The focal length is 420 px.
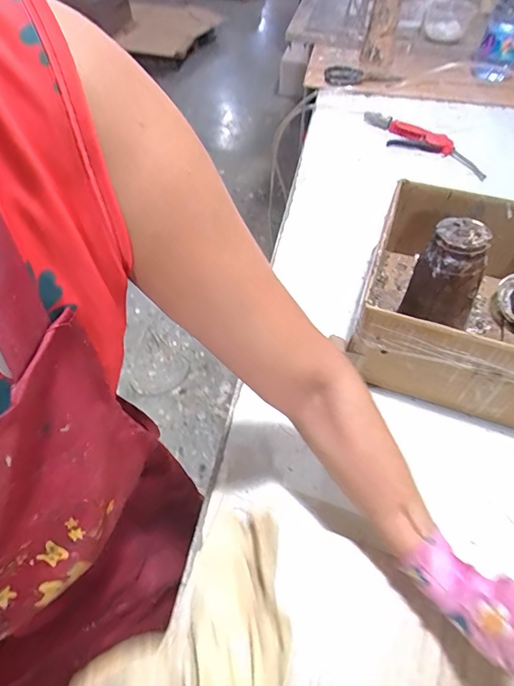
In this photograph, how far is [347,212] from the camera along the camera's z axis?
1.230 meters

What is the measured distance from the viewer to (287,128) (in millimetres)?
1143

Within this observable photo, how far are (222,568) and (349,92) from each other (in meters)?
1.046

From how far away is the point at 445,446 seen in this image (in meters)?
0.487

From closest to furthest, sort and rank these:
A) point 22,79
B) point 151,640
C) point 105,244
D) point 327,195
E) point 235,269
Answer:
point 22,79, point 105,244, point 235,269, point 151,640, point 327,195

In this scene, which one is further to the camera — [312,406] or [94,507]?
[312,406]

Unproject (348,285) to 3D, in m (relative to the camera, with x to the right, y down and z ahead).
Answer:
(0.312, -0.196, 1.442)

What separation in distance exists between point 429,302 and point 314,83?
2.838 ft

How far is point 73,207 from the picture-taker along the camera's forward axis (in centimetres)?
19.2

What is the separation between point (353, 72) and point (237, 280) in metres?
1.081

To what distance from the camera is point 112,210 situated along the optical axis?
0.198 meters

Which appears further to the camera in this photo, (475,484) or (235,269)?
(475,484)

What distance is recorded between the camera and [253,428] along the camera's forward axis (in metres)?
0.484

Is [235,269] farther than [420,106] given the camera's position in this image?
No

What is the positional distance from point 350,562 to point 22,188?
38.3 cm

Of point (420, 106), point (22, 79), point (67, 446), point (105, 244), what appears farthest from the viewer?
point (420, 106)

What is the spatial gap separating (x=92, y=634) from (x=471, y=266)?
1.837 feet

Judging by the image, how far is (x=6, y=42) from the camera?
0.160m

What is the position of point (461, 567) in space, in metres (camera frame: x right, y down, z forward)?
(0.162, 0.178, 0.336)

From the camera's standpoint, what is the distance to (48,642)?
1.211 feet

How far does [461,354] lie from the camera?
0.426 meters

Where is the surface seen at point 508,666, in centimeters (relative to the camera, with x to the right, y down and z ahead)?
(16.6, 21.3, 27.9)

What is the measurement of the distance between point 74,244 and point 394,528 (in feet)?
1.047
